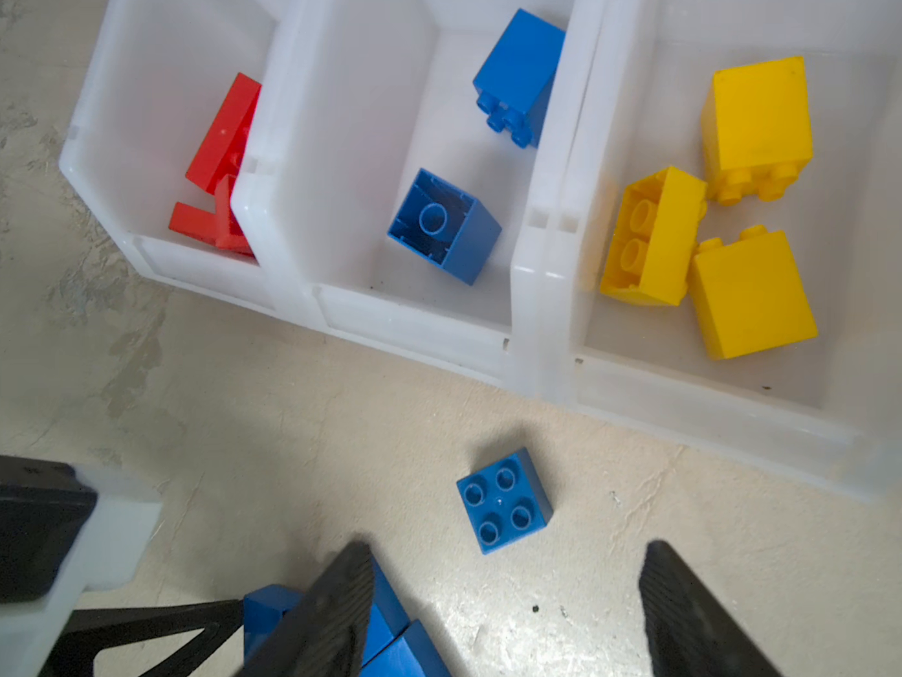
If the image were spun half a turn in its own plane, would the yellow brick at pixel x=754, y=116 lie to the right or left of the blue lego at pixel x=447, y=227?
left

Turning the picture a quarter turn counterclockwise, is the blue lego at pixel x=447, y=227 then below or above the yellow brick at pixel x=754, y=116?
below

